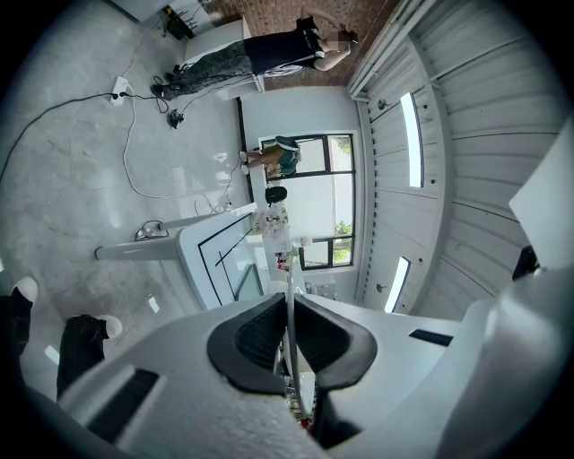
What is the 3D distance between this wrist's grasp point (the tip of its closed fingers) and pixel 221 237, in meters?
0.353

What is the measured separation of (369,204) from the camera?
2.874 metres

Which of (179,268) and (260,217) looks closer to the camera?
(179,268)

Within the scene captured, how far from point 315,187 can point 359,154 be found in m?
1.307

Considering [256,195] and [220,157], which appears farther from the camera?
[256,195]

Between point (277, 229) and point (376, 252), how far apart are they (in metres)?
3.274

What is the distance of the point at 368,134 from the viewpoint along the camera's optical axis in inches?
94.01

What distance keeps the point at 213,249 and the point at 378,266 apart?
356.7 cm

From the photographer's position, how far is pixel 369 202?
2856 mm

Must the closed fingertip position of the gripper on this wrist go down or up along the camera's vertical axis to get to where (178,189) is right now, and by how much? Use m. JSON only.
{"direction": "up", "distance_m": 0.407}

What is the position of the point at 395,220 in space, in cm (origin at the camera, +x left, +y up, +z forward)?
(-205.4, 13.9, 214.5)

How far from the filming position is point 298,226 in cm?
350.9

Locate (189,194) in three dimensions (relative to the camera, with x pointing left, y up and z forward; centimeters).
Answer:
(99.6, 34.2, 118.6)

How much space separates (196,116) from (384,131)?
3143 millimetres

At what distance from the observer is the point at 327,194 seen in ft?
10.616

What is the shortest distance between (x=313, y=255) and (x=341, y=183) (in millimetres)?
2089

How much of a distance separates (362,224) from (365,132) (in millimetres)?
2192

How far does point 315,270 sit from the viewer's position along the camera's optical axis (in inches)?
150.30

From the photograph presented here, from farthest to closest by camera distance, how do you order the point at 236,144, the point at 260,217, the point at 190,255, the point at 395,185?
the point at 236,144 → the point at 395,185 → the point at 260,217 → the point at 190,255

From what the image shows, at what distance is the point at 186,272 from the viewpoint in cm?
25.0

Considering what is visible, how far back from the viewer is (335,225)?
11.393 feet

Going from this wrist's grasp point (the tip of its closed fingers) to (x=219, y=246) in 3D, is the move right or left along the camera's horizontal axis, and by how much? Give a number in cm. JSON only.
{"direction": "left", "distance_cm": 21.0}

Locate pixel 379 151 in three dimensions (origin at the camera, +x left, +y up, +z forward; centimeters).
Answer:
(-194.8, 161.0, 228.6)

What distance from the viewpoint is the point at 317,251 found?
3.742 metres

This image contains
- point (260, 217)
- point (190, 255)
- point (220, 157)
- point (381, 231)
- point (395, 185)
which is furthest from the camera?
point (381, 231)

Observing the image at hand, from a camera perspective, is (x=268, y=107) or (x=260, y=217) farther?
(x=268, y=107)

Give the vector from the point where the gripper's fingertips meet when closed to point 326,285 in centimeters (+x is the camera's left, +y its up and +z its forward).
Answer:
(-96.7, -141.0, 305.3)
